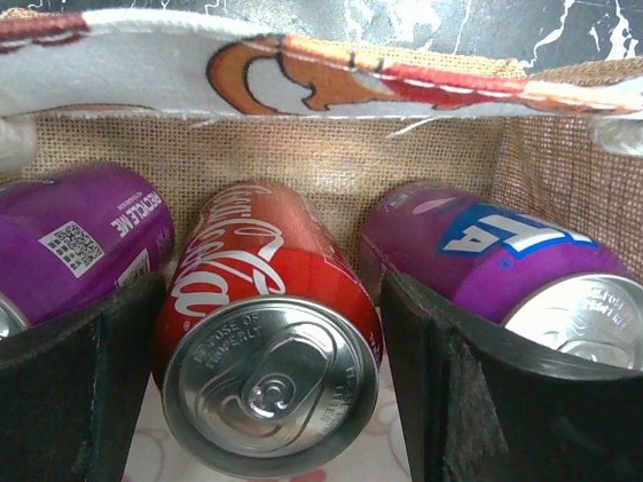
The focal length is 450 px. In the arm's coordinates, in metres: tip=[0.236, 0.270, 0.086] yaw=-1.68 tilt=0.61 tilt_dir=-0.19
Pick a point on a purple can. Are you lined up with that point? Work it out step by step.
Purple can: pixel (39, 252)
Where the gripper would land, going straight down: (273, 281)
Offset right in the image ~ -0.060 m
Offset up in the image ~ 0.020 m
Image right, in the arm's axes = (cos(yaw), sin(yaw)) = (cos(-1.68), sin(-1.68)) = (-0.109, -0.994)
Image up, in the arm's axes = (-sin(yaw), cos(yaw)) = (0.994, -0.109)
Move = offset right * image right + offset up * image up = -0.060 * (-0.109, -0.994) + 0.020 * (0.994, -0.109) = (0.026, 0.057) m
Target = tip + move = (0.236, 0.270) + (0.026, 0.057) = (0.262, 0.327) m
Length of the move = sqrt(0.026**2 + 0.057**2) = 0.063 m
Lined up (within 0.02 m)? 0.063 >= 0.02, so no
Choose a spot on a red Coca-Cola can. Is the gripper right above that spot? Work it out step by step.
Red Coca-Cola can: pixel (265, 297)
Where the gripper would land, going straight down: (273, 281)
Offset right in the image ~ -0.003 m
Offset up in the image ~ 0.014 m, ignoring height (the point only appears below the landing spot because of the viewpoint)
Image right, in the arm's axes = (cos(yaw), sin(yaw)) = (cos(-1.68), sin(-1.68)) = (-0.109, -0.994)
Image up, in the arm's axes = (-sin(yaw), cos(yaw)) = (0.994, -0.109)
Move = offset right * image right + offset up * image up = -0.003 * (-0.109, -0.994) + 0.014 * (0.994, -0.109) = (0.014, 0.001) m
Target = tip + move = (0.236, 0.270) + (0.014, 0.001) = (0.250, 0.271) m
Length of the move = sqrt(0.014**2 + 0.001**2) = 0.014 m
Lined up (within 0.02 m)? 0.014 < 0.02, so yes
